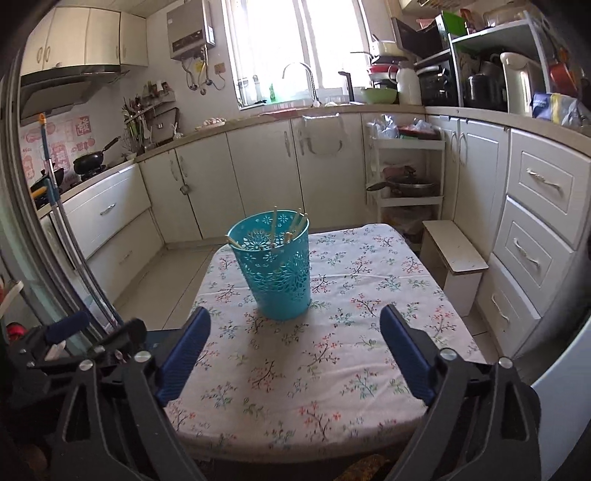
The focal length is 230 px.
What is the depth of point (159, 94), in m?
1.317
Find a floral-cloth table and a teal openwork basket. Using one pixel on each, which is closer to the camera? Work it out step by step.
Floral-cloth table: at (332, 370), depth ≈ 29.3 cm
Teal openwork basket: at (275, 273), depth ≈ 32.8 cm
Comparison: 29.3 < 32.8
Closer: floral-cloth table
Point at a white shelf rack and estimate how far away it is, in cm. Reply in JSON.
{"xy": [409, 201], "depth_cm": 98.1}
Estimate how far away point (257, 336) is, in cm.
37.0
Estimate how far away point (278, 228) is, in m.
0.413
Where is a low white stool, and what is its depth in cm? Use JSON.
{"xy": [454, 255], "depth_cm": 70.6}
